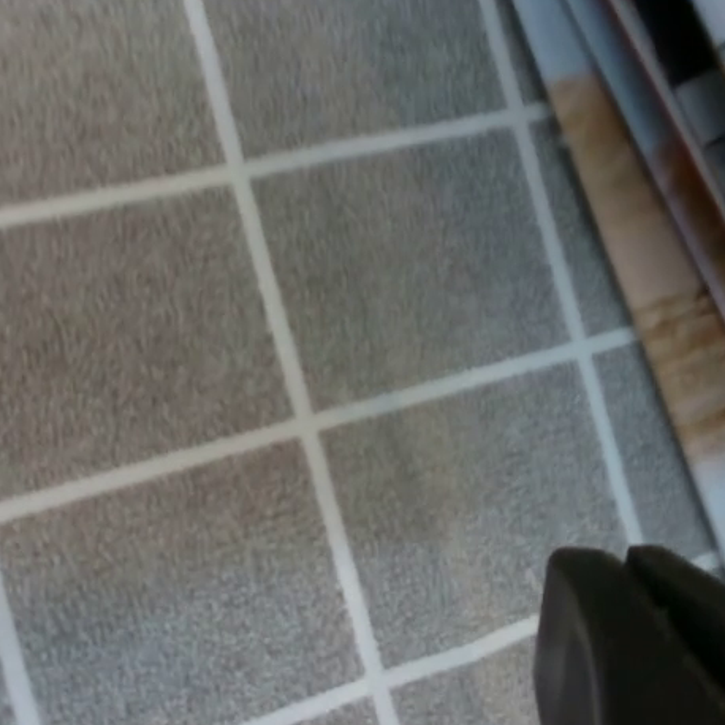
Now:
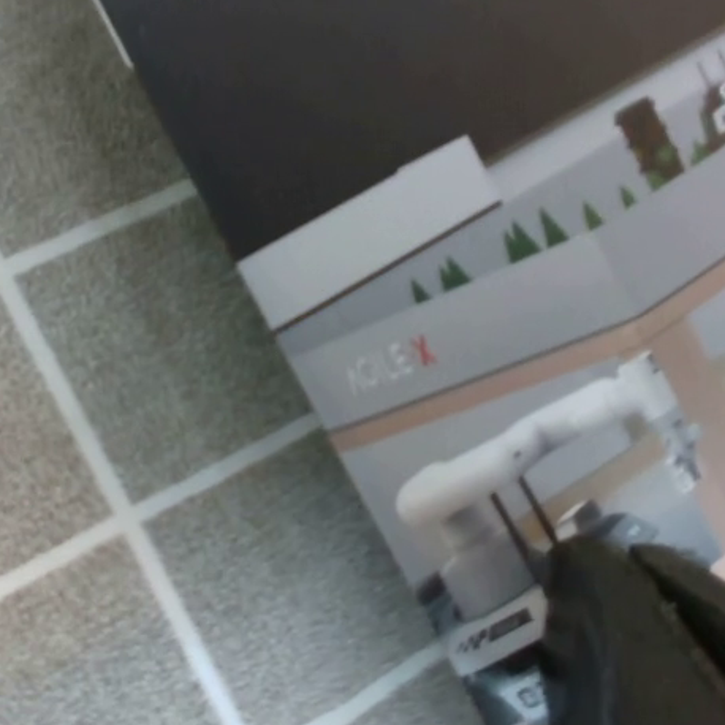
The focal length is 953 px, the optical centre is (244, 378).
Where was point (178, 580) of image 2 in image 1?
[274, 237]
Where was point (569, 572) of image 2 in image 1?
on the gripper
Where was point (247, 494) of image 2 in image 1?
[354, 178]
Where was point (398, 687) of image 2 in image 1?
[455, 395]
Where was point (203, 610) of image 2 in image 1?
[292, 271]
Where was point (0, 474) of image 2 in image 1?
[134, 90]
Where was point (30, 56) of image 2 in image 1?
out of view
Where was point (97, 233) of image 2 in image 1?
out of view
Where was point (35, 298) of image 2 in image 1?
out of view
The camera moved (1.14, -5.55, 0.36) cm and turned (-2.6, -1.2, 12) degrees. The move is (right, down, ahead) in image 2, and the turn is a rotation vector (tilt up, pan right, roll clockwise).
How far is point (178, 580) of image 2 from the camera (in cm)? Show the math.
In image 1: (274, 237)
Lens distortion: small
Corrected for the turn = (274, 237) rotated by (2.6, 1.2, -12) degrees = (259, 187)
Shift in y = 187 - 580 = -393 px
Pixels from centre = 187 - 378 = -191 px
Depth = (focal length * move down - pixels from centre * move ahead) / shift = (953 * (-5.55) - (-191) * 0.36) / (-393) = (-5289.15 - (-68.76)) / (-393) = -5220.39 / (-393) = 13.3 cm
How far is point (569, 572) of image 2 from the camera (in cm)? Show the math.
In image 1: it moves with the camera, so can't triangulate
Estimated depth: about 10.6 cm
